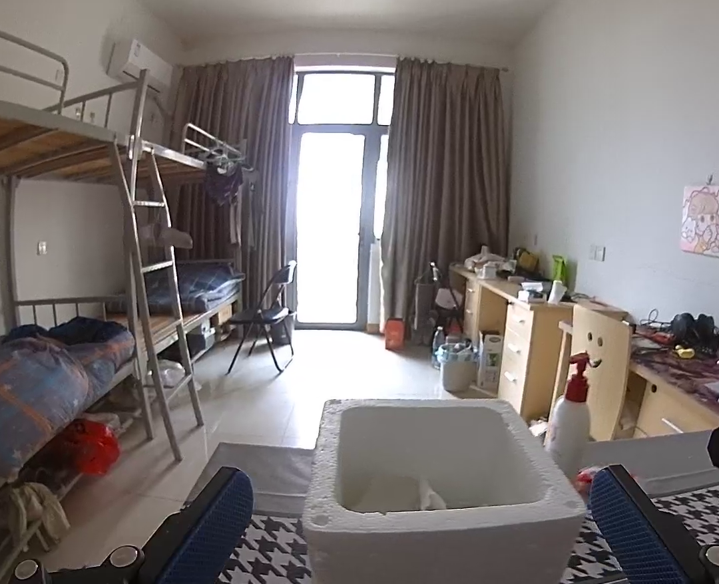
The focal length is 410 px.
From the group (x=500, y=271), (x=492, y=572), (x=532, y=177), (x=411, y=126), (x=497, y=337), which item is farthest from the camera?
(x=411, y=126)

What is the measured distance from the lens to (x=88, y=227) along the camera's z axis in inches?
104.18

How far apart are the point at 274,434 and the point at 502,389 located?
1315 millimetres

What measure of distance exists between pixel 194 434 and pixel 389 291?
233.6cm

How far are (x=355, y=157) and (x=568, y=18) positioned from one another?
2341 millimetres

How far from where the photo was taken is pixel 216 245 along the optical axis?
3.808m

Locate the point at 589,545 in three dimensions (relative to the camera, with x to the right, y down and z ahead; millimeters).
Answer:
(248, 276, 335)

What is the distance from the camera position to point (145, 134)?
131.44 inches

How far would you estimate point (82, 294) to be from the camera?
8.571 ft

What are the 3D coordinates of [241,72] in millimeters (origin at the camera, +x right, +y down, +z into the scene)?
(-1247, -2225, 3602)

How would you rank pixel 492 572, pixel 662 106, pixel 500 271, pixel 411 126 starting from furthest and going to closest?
pixel 411 126
pixel 500 271
pixel 662 106
pixel 492 572

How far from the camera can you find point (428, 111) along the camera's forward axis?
3659mm

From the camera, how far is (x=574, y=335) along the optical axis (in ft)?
4.414

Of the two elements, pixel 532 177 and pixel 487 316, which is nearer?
pixel 487 316

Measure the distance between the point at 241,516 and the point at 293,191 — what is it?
3945mm

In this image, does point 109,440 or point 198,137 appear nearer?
point 109,440

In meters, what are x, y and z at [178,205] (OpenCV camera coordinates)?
(-1.822, -0.899, 3.782)

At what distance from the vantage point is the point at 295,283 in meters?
4.019

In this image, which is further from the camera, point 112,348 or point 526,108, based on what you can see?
point 526,108

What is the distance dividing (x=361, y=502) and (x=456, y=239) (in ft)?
11.999

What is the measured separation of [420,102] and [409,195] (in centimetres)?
94.9

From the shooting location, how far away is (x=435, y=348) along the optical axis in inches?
118.32

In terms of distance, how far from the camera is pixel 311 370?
300.7cm
